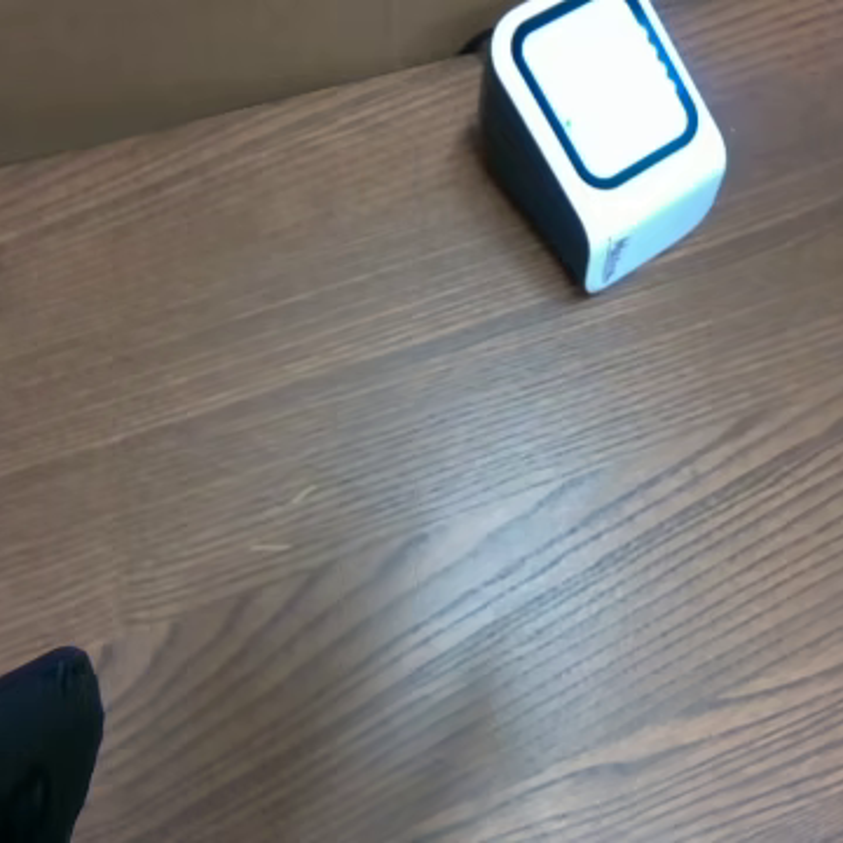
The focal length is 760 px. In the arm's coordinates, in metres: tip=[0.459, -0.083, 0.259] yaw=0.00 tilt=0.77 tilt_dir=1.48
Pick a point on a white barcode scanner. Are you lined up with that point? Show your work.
White barcode scanner: at (605, 144)
Spot straight below the gripper: (430, 674)
Error right in the image: about 0.070 m
Error up in the image: about 0.235 m
Image right, in the arm's axes = (cos(yaw), sin(yaw)) = (cos(0.00), sin(0.00)) = (1.000, 0.000)
Image up, in the arm's axes = (-sin(yaw), cos(yaw)) = (0.000, 1.000)
Move = error right * image right + error up * image up = 0.070 * (1.000, 0.000) + 0.235 * (0.000, 1.000) = (0.070, 0.235) m
Target = tip + move = (0.459, -0.083) + (0.070, 0.235) = (0.529, 0.152) m
Length of the move = sqrt(0.070^2 + 0.235^2) = 0.245 m
Lined up (within 0.02 m)? 0.245 >= 0.02, so no
